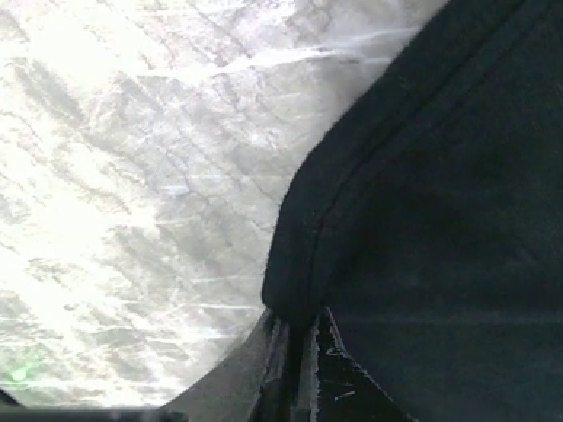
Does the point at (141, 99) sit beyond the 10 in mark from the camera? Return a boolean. false
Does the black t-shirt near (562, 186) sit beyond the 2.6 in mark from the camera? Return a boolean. true
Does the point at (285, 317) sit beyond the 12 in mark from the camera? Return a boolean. false
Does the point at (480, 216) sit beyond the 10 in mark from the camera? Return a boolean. false
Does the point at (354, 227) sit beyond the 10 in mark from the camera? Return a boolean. false
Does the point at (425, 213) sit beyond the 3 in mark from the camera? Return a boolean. true
